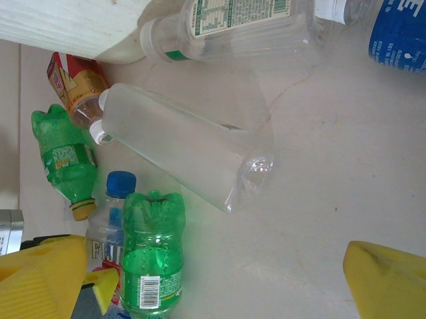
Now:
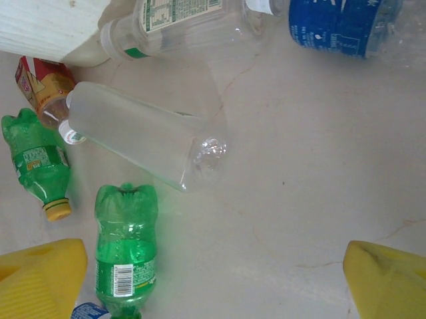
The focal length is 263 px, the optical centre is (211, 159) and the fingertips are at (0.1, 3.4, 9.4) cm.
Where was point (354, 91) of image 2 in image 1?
out of view
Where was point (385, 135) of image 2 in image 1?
out of view
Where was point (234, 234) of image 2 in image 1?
[273, 256]
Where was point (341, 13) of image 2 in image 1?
out of view
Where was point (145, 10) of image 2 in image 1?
[195, 12]
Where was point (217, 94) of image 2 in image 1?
[264, 105]
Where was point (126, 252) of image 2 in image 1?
[152, 264]
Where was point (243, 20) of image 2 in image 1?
[312, 30]
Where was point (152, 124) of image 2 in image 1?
[195, 136]
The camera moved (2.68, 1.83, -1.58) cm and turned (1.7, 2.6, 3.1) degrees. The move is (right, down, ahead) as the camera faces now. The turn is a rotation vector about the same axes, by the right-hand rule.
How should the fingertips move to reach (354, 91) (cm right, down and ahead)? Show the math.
In image 1: out of view, so can't triangulate
Depth by eye ≈ 18.1 cm
Right of the camera ≈ 10.0 cm
Down from the camera ≈ -4.8 cm
Offset = (right, down, depth) − fingertips = (10.0, -4.8, 18.1) − (0.1, 3.4, 9.4) = (9.9, -8.2, 8.7) cm
If I closed now, would that point be between the fingertips? no
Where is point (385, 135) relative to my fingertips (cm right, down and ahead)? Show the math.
In image 1: out of view, so can't triangulate
Depth by eye ≈ 17.2 cm
Right of the camera = (x − centre x) × depth / focal length = (385 − 211) × 17.2 / 263 = 11.4 cm
Down from the camera = (y − centre y) × depth / focal length = (135 − 159) × 17.2 / 263 = -1.6 cm
Offset = (right, down, depth) − fingertips = (11.4, -1.6, 17.2) − (0.1, 3.4, 9.4) = (11.3, -5.0, 7.8) cm
If I closed now, would that point be between the fingertips? no
